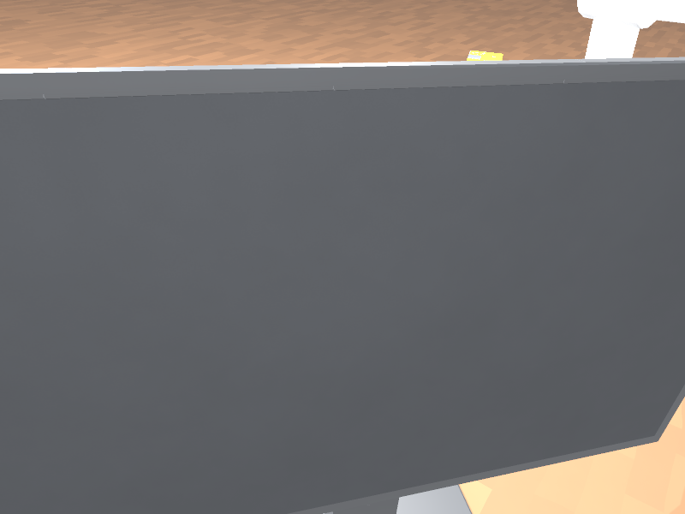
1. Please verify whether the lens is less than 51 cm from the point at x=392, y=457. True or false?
True.
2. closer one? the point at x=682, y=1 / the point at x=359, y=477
Between the point at x=682, y=1 and the point at x=359, y=477, the lens is nearest to the point at x=359, y=477.
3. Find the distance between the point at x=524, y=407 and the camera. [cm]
Along the camera's viewing axis, the point at x=524, y=407 is 38.3 cm out.
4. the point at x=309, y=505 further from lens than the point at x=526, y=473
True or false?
False.
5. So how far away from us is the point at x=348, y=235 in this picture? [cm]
In camera coordinates, the point at x=348, y=235 has a depth of 26.1 cm.
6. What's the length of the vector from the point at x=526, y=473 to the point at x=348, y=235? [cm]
Taking depth into account, the point at x=526, y=473 and the point at x=348, y=235 are 40.6 cm apart.
